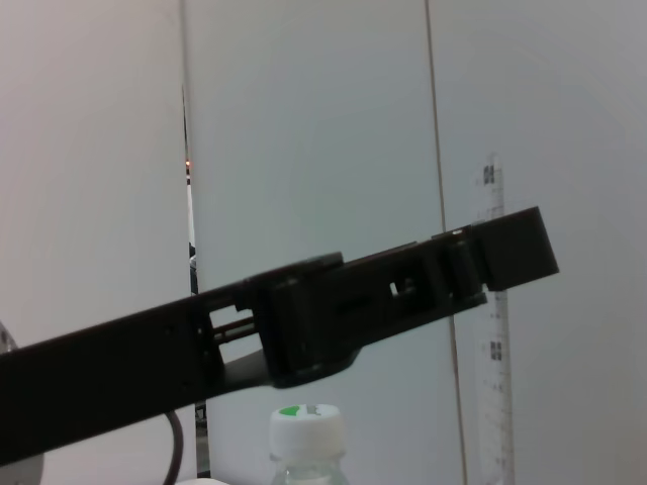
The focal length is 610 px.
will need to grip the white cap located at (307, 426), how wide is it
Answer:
It's about 3.1 cm across.
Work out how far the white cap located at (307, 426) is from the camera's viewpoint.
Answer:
The camera is 25.3 cm from the white cap located at (307, 426).
